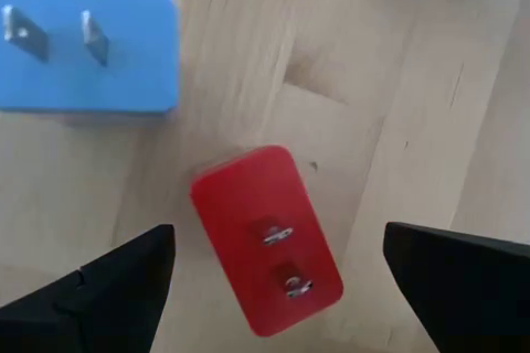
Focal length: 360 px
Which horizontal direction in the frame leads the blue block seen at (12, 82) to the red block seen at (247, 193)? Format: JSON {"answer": "right"}
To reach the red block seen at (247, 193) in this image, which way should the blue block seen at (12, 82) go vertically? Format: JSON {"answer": "down"}
